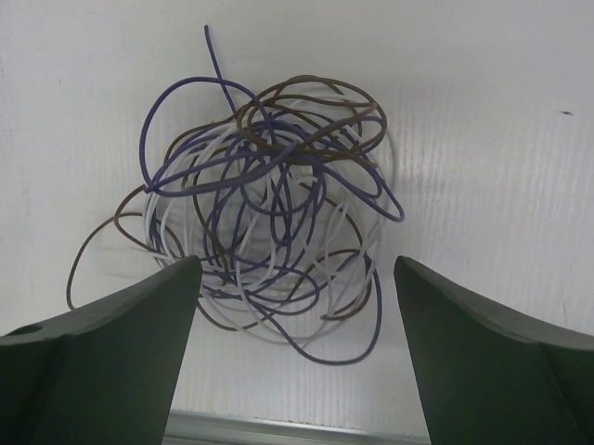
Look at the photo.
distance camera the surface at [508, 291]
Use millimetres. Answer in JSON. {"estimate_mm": 185}
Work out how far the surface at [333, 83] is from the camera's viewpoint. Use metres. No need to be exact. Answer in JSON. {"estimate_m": 0.18}
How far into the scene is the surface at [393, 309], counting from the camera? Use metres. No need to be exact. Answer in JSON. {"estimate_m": 0.19}
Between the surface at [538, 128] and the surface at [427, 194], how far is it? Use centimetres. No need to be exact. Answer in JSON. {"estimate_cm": 6}
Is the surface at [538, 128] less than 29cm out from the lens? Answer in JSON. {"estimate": true}
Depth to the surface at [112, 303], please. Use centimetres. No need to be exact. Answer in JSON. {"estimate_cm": 9}
